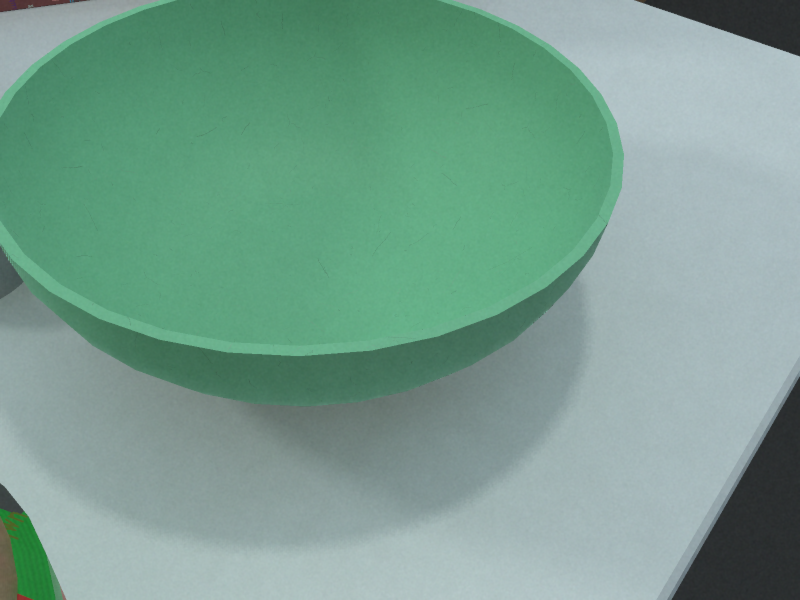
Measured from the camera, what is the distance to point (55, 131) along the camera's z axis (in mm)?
283

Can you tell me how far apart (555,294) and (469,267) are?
0.071 m

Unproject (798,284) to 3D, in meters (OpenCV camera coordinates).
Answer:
(0.131, -0.005, 0.305)

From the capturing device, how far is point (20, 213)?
0.254 meters

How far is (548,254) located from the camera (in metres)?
0.272

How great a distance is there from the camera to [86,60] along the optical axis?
29.2cm

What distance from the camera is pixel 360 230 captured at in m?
0.310

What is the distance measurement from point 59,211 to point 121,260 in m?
0.023

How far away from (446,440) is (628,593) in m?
0.061

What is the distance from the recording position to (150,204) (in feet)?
0.997

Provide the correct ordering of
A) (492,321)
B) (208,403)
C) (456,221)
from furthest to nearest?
(456,221) → (208,403) → (492,321)

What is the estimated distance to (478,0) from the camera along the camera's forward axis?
43.9cm

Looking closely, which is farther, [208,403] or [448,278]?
[448,278]

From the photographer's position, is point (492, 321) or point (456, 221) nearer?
point (492, 321)

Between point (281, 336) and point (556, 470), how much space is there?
0.088 m

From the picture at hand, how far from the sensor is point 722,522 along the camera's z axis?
38.13 inches

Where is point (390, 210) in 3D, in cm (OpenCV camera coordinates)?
(-0.3, -3.1, 31.8)

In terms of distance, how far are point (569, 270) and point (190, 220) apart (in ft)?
0.462

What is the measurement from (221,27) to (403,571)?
196 mm

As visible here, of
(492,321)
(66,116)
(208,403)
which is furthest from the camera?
(66,116)

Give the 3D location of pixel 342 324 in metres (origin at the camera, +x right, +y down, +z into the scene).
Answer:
(-0.017, 0.007, 0.279)

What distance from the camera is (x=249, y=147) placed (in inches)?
12.91

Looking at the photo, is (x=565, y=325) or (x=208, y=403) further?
(x=565, y=325)
